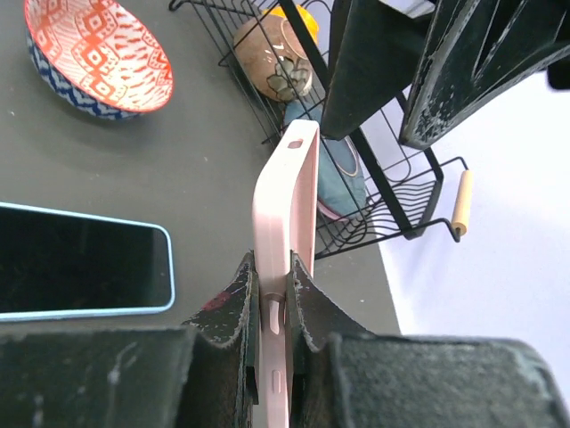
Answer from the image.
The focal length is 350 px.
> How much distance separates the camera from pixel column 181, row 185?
Roughly 36 cm.
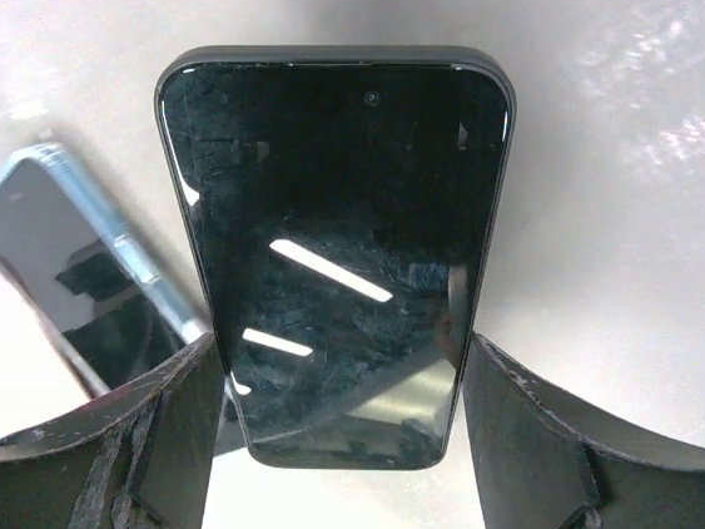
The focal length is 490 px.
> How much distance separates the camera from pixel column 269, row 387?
Roughly 14 cm.
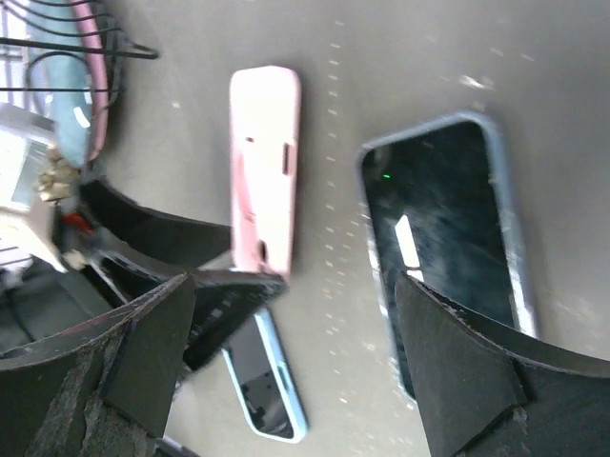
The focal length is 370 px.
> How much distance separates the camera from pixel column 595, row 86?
Roughly 14 cm.
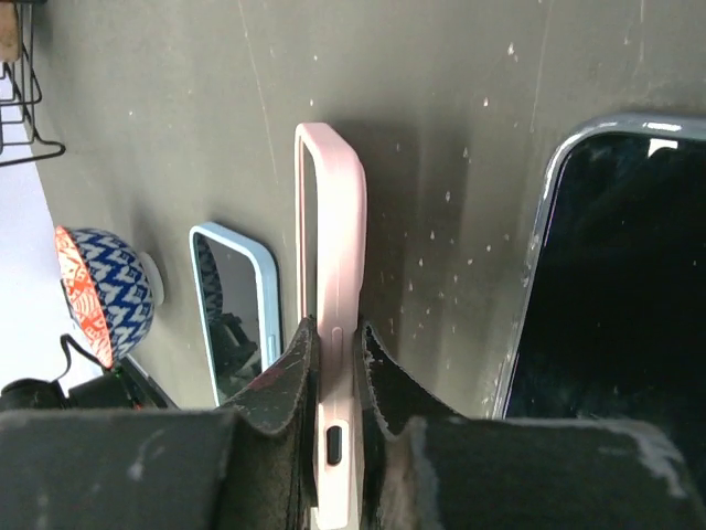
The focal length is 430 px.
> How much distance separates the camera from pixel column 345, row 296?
Roughly 12 cm.
